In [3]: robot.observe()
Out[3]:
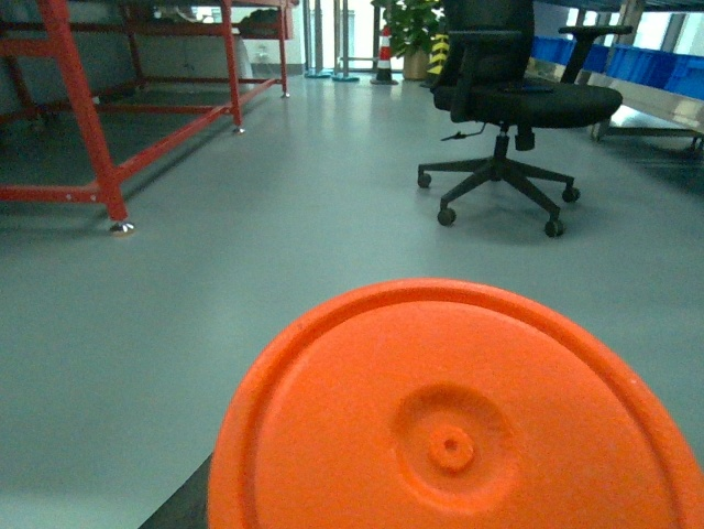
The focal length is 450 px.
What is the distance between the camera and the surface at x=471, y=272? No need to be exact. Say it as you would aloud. Four feet
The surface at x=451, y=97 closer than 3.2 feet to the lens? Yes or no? No
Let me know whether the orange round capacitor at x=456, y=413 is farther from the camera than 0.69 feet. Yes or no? No
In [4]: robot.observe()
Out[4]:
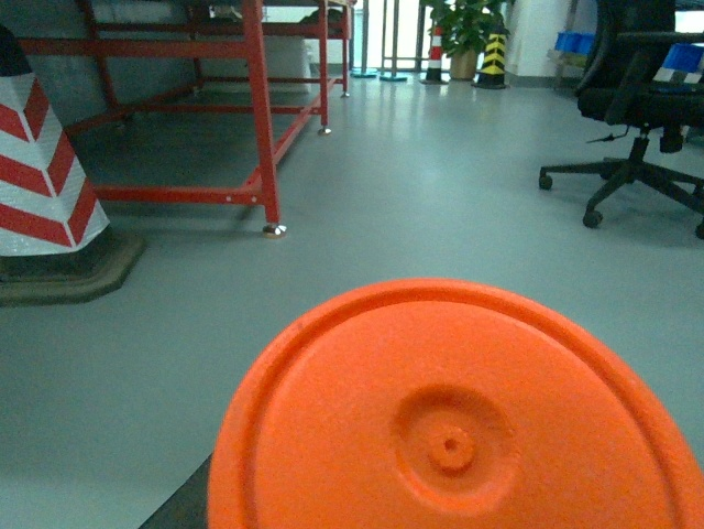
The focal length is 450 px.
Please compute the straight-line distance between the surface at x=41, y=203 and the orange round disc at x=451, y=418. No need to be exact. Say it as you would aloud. Four feet
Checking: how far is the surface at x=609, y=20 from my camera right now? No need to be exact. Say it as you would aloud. Five feet
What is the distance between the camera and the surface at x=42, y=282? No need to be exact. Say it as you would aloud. Four feet
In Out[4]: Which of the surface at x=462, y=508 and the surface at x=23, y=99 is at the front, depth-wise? The surface at x=462, y=508
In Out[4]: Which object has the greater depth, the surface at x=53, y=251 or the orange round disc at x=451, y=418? The surface at x=53, y=251
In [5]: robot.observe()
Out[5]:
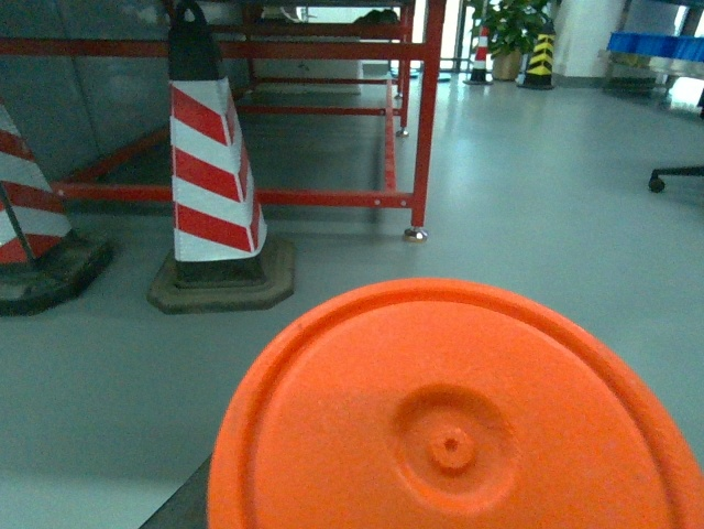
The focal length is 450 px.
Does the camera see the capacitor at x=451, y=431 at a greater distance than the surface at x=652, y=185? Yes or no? No
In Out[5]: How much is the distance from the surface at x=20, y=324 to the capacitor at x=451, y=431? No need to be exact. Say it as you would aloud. Four feet
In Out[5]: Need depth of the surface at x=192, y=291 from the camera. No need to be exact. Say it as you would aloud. Four feet
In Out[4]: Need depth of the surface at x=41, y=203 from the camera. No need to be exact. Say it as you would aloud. Four feet
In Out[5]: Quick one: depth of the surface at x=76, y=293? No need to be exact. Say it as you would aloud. Four feet
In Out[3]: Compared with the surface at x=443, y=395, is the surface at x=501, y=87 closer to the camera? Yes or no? No
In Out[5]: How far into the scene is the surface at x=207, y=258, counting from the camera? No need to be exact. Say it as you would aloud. Four feet
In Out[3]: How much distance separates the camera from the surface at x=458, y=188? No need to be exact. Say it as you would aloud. Five feet
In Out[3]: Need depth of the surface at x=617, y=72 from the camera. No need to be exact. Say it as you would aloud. Seven feet
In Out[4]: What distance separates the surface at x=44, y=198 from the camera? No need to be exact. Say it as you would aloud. Four feet
